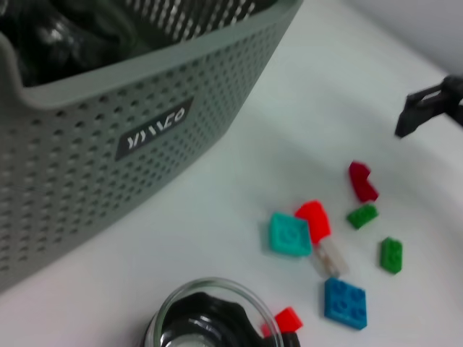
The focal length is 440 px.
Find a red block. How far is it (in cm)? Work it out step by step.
Location: (312, 212)
Edge pixels: (304, 204), (325, 236)
Size in the image = √((325 - 304)² + (236 - 204)²) = 38 px
Real size ≈ 3.3 cm
Depth = focal length × real size / size in the image = 440 × 3.3 / 38 = 38.2 cm
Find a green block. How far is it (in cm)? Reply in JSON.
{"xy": [367, 212], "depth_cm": 41.4}
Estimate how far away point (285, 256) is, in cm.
35.6
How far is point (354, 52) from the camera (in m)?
0.670
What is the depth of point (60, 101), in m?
0.155
